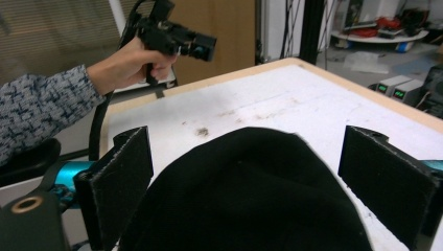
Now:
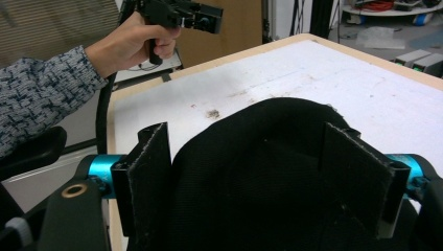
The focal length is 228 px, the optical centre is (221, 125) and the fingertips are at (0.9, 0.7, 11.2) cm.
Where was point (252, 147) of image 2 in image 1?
[227, 168]
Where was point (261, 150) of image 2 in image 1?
[236, 170]
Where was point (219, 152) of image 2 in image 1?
[199, 171]
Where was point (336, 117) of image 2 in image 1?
[301, 144]
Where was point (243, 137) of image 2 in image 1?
[220, 159]
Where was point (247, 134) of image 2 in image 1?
[223, 156]
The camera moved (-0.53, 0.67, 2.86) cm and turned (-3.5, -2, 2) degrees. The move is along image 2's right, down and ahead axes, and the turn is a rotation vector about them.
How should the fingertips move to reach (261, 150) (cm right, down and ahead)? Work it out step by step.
Same point in image 1: (236, 170)
Lens distortion: small
With the camera's turn undone = (236, 170) rotated by (3.5, 2, -2) degrees = (245, 155)
Disparity in x = 245 - 261 = -16 px
Pixels from centre = 245 - 221 = 24 px
Depth = (focal length × move right - pixels from centre × move ahead) / disparity = (228 × (-0.53) - 24 × 2.86) / (-16) = (-120.84 - 68.64) / (-16) = -189.48 / (-16) = 11.8 cm
Right of the camera = (x - centre x) × depth / focal length = (261 - 221) × 11.8 / 228 = 2.1 cm
Down from the camera = (y - centre y) × depth / focal length = (150 - 125) × 11.8 / 228 = 1.3 cm
Offset = (right, down, depth) - fingertips = (2.1, 1.3, 11.8) - (0.9, 0.7, 11.2) = (1.2, 0.6, 0.6) cm
Between the fingers? yes
